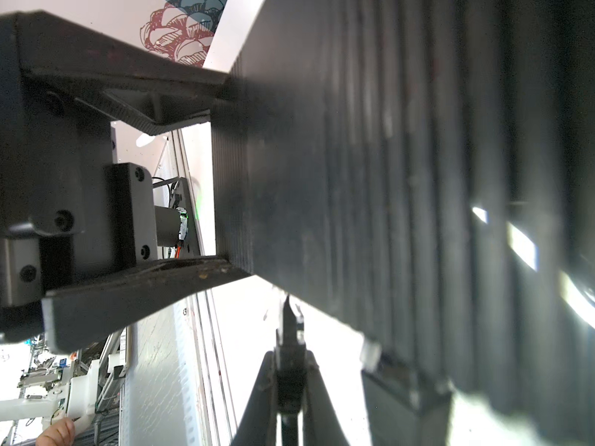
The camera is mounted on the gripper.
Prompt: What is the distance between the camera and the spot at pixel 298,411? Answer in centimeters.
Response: 7.6 cm or so.

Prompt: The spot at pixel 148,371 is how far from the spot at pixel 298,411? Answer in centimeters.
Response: 56.5 cm or so.

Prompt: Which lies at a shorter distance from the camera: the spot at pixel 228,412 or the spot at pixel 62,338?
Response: The spot at pixel 62,338, it seems.

